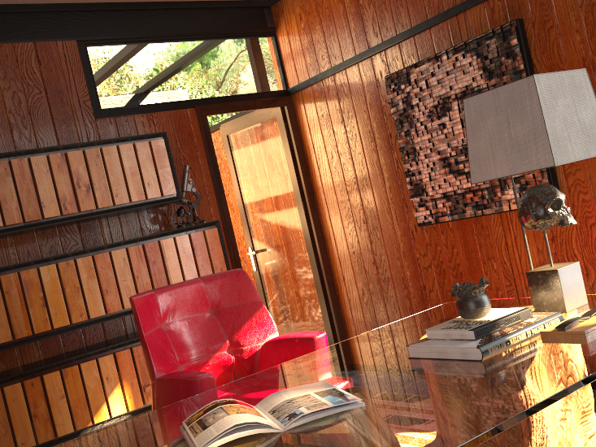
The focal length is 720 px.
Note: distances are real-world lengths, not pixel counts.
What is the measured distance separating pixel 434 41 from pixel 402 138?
21.4 inches

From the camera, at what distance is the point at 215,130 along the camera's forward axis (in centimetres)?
573

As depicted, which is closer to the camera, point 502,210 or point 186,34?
point 502,210

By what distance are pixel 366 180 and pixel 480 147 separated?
7.07 feet

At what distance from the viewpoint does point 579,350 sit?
70.9 inches

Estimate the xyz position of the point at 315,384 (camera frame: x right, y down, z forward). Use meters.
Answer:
(0.05, 0.45, 1.99)

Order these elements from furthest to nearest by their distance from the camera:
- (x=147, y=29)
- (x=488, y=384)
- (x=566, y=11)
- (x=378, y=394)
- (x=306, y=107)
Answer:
(x=306, y=107), (x=147, y=29), (x=566, y=11), (x=378, y=394), (x=488, y=384)

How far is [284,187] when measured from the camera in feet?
16.5

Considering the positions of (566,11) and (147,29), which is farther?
(147,29)

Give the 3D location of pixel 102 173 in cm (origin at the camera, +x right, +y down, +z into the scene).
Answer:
(-102, -26, 374)

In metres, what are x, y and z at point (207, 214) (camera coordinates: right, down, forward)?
(-0.56, -0.05, 4.43)

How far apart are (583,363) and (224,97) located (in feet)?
11.0

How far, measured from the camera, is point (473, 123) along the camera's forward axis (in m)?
2.33

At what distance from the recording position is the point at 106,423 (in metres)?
3.61

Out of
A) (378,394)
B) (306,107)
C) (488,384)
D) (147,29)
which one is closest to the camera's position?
(488,384)

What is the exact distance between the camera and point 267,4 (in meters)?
4.86

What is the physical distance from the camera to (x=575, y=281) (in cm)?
231

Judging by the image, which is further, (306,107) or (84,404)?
(306,107)

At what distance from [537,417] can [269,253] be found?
10.9ft

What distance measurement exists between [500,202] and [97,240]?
217 centimetres

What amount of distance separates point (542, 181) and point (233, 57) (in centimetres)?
222

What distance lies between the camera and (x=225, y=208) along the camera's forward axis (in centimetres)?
450

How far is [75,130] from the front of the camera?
4.01m
